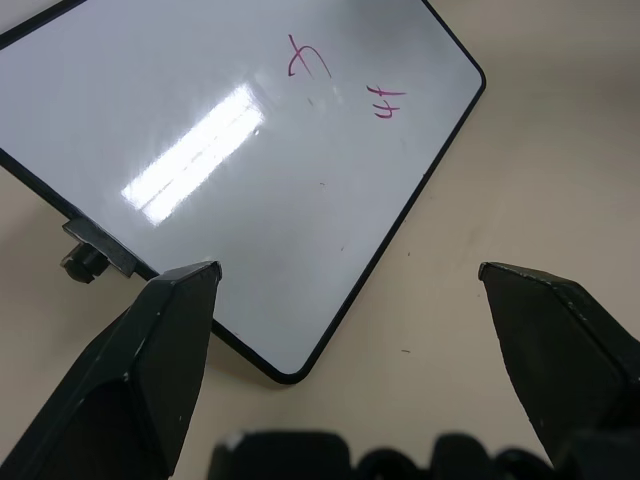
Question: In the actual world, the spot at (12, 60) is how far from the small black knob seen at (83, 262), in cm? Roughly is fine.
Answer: Just about 8 centimetres.

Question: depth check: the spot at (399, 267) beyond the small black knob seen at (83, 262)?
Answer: Yes

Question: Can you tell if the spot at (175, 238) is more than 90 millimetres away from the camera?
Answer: Yes

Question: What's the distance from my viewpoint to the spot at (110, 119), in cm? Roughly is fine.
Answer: 15 centimetres, roughly.

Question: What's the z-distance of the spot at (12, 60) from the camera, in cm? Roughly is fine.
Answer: 14 centimetres.

